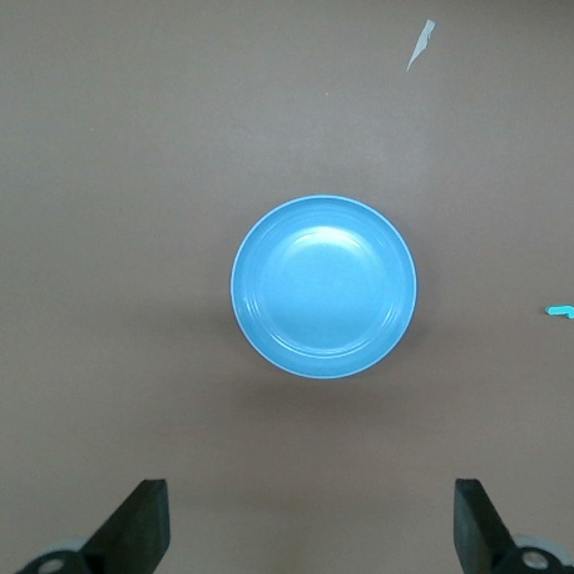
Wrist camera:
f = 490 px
The blue plate: how wide?
19.9 centimetres
